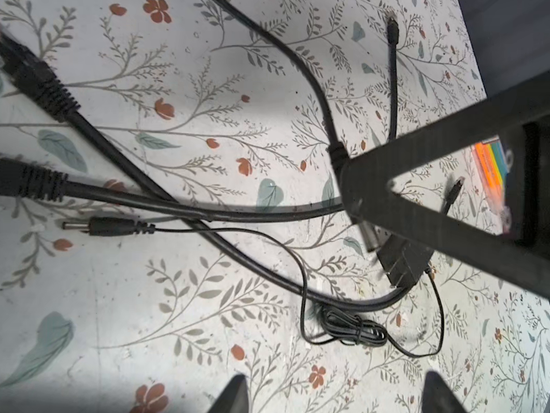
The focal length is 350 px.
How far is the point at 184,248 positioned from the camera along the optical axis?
0.20 meters

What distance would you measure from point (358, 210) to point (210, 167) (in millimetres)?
135

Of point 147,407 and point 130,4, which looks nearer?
point 147,407

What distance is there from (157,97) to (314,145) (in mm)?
121

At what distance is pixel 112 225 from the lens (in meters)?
0.18

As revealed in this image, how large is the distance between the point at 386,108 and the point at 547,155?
29.5 centimetres

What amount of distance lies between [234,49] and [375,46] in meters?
0.20

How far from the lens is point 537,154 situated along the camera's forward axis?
0.09 meters

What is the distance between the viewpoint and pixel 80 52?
19.1 cm

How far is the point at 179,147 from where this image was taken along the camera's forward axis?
211mm

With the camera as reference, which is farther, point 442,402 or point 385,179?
point 385,179

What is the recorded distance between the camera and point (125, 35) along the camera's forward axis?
0.21 m

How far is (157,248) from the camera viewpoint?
7.62 inches

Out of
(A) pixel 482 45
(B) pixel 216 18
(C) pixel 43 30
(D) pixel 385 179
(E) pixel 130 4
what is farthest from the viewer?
(A) pixel 482 45

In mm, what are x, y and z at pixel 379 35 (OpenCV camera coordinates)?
(122, -186, 384)

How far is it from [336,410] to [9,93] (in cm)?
24.3

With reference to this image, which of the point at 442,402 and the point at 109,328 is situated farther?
the point at 109,328

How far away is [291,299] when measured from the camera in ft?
0.77

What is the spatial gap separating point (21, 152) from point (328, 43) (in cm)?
25.1

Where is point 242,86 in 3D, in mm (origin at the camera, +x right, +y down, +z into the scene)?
(-20, -78, 248)

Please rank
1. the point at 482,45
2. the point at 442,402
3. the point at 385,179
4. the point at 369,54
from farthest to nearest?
the point at 482,45 > the point at 369,54 > the point at 385,179 > the point at 442,402

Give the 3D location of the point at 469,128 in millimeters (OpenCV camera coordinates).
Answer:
(54, -20, 88)

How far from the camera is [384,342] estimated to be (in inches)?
10.60
